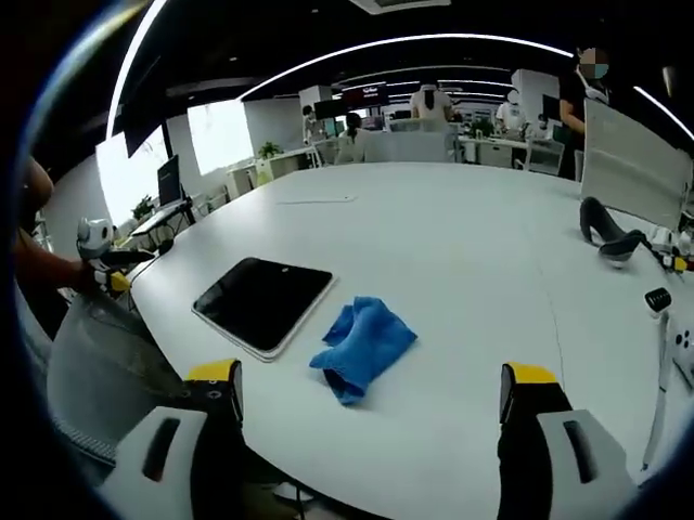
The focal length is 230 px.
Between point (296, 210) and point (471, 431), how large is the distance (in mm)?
652

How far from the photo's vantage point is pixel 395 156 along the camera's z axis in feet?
3.91

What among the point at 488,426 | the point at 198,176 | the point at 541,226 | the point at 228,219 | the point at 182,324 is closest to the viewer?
the point at 488,426

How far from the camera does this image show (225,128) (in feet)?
12.78

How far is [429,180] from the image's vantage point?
0.74 meters

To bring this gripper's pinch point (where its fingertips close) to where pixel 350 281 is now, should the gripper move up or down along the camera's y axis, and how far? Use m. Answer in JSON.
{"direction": "up", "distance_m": 0.030}

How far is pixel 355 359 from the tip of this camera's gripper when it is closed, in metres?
0.07

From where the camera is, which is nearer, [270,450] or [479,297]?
[270,450]

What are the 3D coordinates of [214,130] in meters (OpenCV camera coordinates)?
(-3.264, -2.994, 3.688)

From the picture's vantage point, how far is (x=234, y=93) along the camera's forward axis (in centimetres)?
377.3

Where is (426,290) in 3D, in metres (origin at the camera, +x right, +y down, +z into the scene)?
(0.089, 0.036, 0.293)

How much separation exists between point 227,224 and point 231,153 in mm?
4972

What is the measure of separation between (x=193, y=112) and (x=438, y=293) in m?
5.78

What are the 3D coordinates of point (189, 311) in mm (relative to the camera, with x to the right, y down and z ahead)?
(-303, 85, 316)

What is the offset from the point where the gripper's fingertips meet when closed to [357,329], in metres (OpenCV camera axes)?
(-0.014, 0.008, 0.084)

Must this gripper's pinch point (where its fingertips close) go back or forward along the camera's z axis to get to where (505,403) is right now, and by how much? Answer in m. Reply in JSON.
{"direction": "back", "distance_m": 0.060}

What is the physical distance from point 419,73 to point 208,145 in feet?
17.88

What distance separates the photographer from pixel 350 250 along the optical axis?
1.325ft

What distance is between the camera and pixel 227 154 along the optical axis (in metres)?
4.13

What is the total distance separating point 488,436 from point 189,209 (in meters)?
1.35

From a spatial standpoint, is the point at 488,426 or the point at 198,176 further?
the point at 198,176

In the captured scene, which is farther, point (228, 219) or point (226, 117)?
point (226, 117)

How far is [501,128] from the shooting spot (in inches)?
101.18

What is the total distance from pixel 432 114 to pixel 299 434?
7.714 ft

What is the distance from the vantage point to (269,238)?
504 millimetres

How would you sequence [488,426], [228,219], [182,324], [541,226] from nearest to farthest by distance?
[488,426] → [182,324] → [541,226] → [228,219]

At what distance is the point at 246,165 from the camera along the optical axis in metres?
4.33
